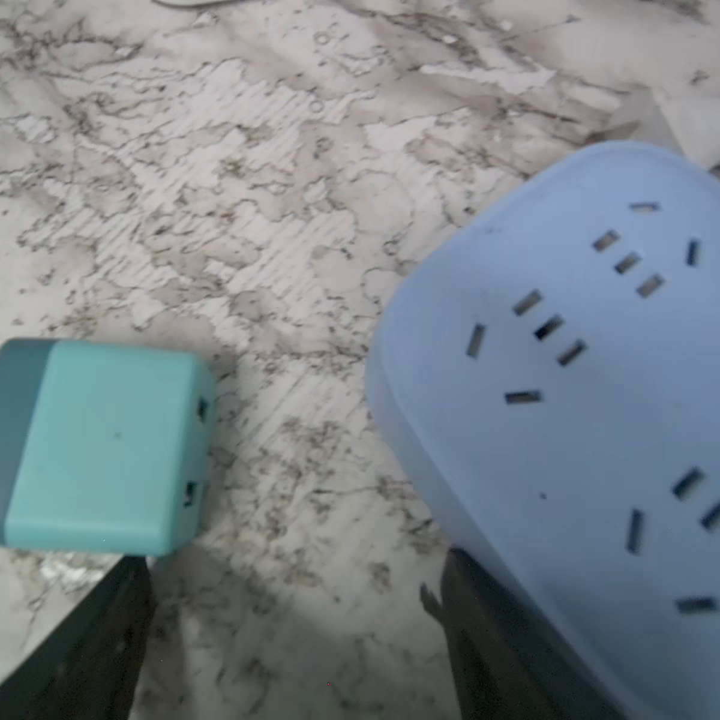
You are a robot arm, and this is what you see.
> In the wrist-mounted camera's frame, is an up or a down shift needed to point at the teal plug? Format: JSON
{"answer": "up"}
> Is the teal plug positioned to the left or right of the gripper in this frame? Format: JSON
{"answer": "left"}
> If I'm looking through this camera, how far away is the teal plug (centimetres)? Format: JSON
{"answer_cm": 8.0}
